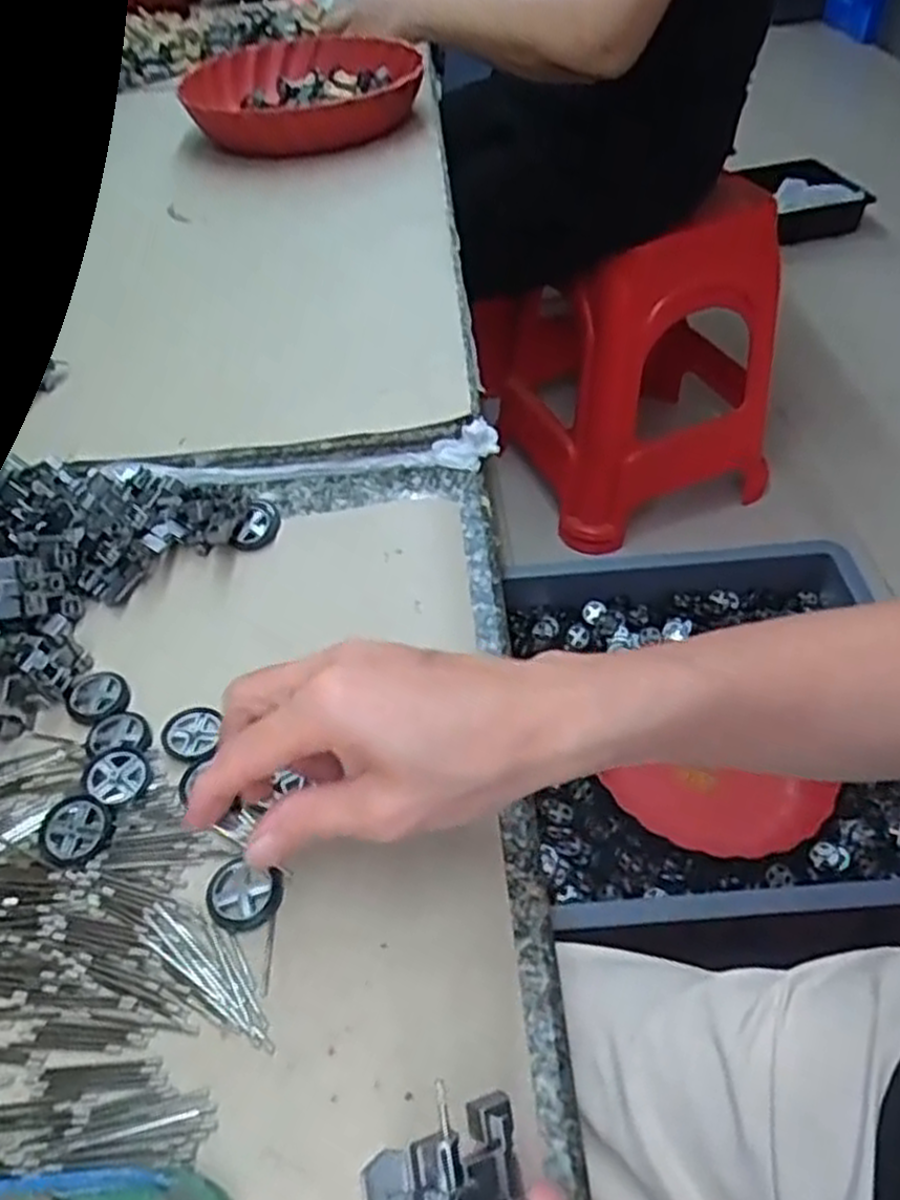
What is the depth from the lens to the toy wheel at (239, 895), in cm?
31.6
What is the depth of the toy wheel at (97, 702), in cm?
38.5
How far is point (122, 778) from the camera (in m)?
0.349
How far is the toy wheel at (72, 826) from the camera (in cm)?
33.6
